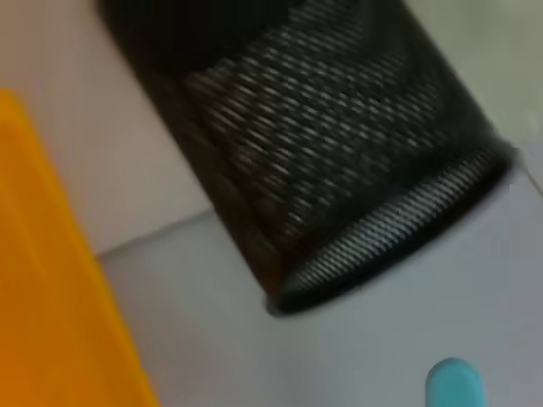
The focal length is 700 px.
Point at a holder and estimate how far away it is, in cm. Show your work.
Location: (347, 138)
Opposite edges: (191, 165), (423, 31)
Size in pixels = √((423 − 191)² + (165 − 31)²) = 268 px
Actual size ≈ 7.0 cm
Distance = focal length × actual size ÷ size in pixels = 700 × 7.0 ÷ 268 = 18.3 cm
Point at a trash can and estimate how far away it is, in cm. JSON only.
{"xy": [1, 287], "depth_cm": 33.0}
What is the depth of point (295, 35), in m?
0.173
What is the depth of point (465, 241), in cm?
43.8
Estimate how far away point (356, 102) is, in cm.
17.0
